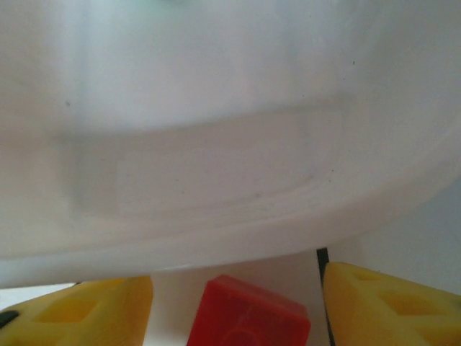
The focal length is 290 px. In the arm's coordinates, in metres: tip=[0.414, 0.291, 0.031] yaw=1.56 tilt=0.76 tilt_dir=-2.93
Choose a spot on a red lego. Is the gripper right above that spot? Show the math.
Red lego: at (248, 316)
Spot straight below the gripper: (236, 281)
Error right in the picture ≈ 0.005 m
Error up in the picture ≈ -0.009 m
Picture right, in the arm's axes = (cos(yaw), sin(yaw)) = (cos(1.56), sin(1.56)) = (0.011, 1.000)
Picture up, in the arm's axes = (-sin(yaw), cos(yaw)) = (-1.000, 0.011)
Move = error right × picture right + error up × picture up = 0.005 × (0.011, 1.000) + (-0.009) × (-1.000, 0.011) = (0.009, 0.005) m
Target = tip + move = (0.414, 0.291) + (0.009, 0.005) = (0.423, 0.296) m
Length of the move = √(0.009² + 0.005²) = 0.010 m
Lined up (within 0.02 m)? 0.010 < 0.02, so yes
